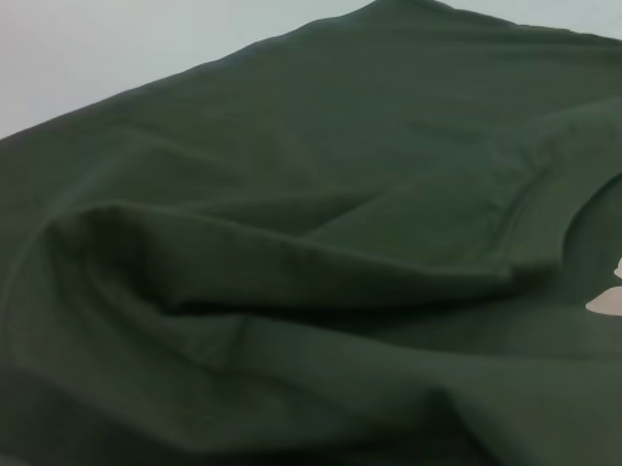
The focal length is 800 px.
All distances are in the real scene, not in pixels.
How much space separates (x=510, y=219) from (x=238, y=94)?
228mm

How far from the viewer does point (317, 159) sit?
0.45 meters

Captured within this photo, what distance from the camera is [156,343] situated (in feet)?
0.93

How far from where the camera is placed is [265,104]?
0.52 meters

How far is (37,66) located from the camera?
0.60 m

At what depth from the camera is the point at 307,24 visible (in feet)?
2.15

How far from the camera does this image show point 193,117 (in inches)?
20.03

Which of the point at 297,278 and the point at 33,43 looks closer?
the point at 297,278

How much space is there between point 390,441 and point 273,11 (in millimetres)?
511

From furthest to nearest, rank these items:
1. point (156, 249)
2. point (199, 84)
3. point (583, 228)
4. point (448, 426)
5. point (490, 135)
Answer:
point (199, 84) → point (490, 135) → point (583, 228) → point (156, 249) → point (448, 426)

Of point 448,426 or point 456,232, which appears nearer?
point 448,426

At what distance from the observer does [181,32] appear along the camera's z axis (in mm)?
649

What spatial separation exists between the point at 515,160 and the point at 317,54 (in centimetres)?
21.6

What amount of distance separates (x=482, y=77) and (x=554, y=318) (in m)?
0.26

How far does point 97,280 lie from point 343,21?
428 millimetres

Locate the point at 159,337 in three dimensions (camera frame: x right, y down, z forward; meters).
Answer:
(-0.054, 0.037, 0.285)

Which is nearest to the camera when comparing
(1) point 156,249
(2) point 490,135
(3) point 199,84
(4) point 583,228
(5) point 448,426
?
(5) point 448,426

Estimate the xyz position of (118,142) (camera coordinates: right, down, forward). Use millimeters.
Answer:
(-117, -55, 484)

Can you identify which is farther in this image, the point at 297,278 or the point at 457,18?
the point at 457,18

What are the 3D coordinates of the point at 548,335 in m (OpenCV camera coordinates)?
(0.091, 0.039, 0.308)

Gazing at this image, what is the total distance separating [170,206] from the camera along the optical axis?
1.354 feet

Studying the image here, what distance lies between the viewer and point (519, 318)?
0.32 m

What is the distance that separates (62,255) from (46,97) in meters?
0.31
